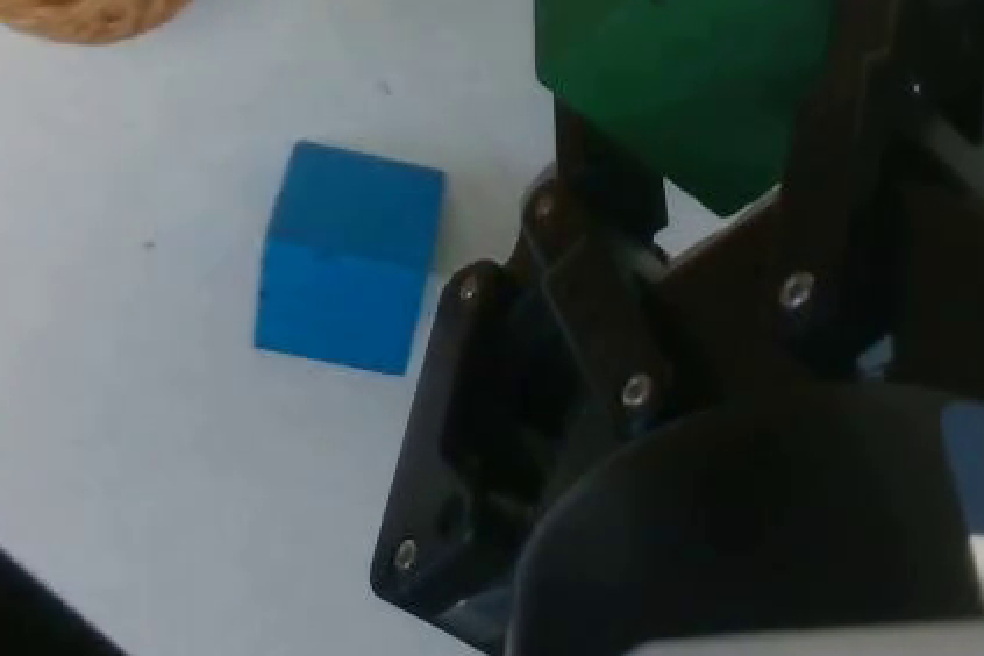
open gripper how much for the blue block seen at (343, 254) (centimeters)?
4.9
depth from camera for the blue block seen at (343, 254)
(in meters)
0.421
